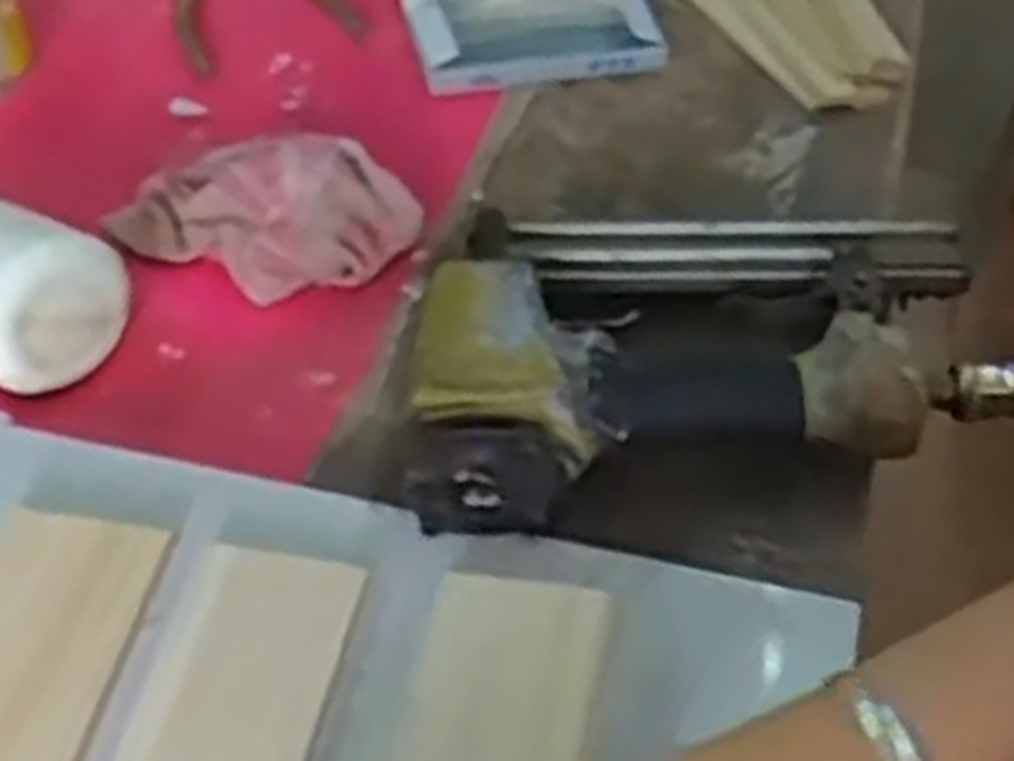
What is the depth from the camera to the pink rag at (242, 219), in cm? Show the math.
Opposite edges: (127, 249), (409, 188)
Actual size parallel to the image plane ≈ 12.6 cm
Size in pixels = √((409 − 127)² + (249 − 188)²) = 289 px
Focal length ≈ 1430 px
Distance = focal length × actual size / size in pixels = 1430 × 12.6 / 289 = 62.3 cm
